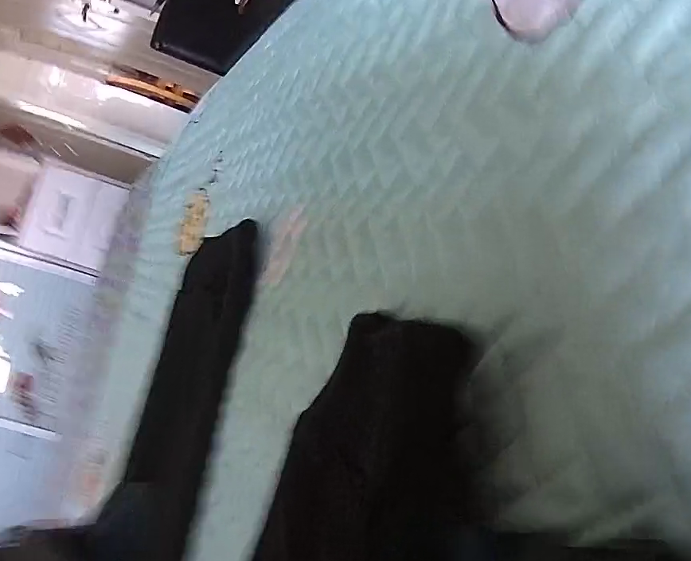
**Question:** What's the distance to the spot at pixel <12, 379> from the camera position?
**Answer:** about 2.23 m

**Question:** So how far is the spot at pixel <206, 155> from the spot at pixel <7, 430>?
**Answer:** about 2.23 m

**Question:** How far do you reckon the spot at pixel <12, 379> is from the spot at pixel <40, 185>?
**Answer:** about 0.85 m

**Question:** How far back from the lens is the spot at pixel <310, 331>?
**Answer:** about 0.27 m

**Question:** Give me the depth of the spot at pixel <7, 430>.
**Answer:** about 2.22 m

